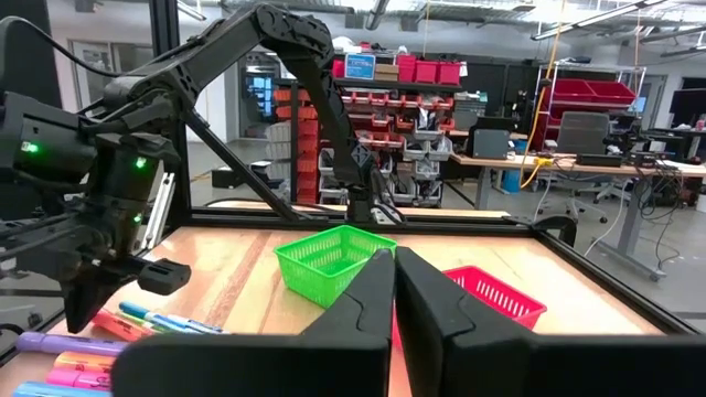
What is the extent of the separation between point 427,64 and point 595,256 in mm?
1843

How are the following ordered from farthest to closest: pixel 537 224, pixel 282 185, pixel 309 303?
pixel 282 185
pixel 537 224
pixel 309 303

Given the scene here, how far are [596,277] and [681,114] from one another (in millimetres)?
4609

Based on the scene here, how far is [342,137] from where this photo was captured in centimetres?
63.8

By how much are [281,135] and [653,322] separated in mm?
2399

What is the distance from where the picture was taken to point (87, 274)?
350 millimetres

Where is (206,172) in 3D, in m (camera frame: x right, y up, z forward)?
(-1.510, 0.278, 3.661)

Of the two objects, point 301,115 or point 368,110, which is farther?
point 301,115

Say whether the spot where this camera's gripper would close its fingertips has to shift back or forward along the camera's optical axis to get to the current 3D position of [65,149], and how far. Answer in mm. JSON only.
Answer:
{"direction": "forward", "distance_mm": 202}

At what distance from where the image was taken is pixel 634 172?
6.927 ft

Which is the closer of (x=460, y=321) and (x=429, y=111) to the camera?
(x=460, y=321)

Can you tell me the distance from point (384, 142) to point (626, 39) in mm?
4189

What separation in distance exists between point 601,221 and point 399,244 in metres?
3.372

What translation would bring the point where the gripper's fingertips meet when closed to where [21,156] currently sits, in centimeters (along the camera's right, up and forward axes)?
(-28.1, 5.4, 17.9)

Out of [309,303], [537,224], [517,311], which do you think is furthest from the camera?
[537,224]

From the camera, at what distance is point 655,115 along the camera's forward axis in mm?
4370

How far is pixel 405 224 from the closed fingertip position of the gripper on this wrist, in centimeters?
61.2

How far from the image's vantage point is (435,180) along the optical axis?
2.183 m

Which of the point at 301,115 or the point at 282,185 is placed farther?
the point at 282,185

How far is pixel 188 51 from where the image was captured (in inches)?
16.02

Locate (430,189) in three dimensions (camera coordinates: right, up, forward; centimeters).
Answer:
(47.1, 6.5, 220.5)

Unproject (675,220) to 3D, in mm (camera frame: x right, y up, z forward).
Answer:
(3117, -197, 3437)

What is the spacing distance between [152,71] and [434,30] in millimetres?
4606

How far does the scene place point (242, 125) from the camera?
4538mm

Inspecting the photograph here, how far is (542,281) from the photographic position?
54.9 centimetres

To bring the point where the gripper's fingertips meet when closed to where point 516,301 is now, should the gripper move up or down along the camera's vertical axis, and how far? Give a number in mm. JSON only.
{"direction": "down", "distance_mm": 97}

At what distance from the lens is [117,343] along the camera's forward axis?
35.1 cm
